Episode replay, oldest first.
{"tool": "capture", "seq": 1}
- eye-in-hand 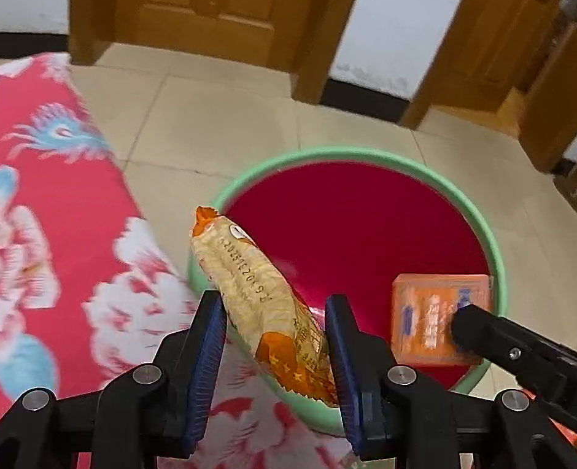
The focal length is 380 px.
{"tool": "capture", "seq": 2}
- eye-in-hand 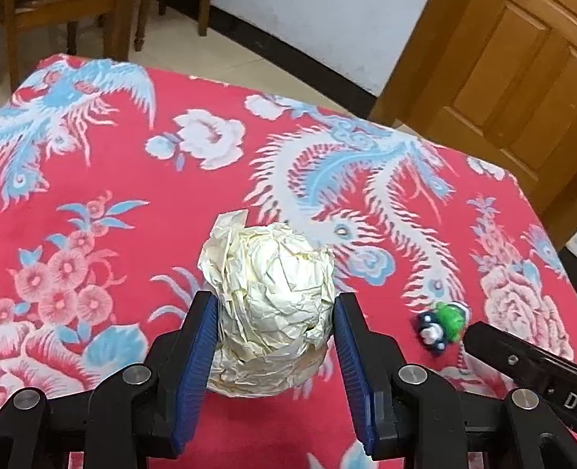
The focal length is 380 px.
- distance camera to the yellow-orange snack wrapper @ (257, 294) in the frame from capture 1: 4.6 inches
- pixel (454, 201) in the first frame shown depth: 12.6 inches
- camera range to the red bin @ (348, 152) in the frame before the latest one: 13.4 inches
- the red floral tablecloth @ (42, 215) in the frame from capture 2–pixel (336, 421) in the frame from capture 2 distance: 8.0 inches
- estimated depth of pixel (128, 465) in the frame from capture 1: 2.0 inches
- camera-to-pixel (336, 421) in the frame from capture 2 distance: 7.0 inches
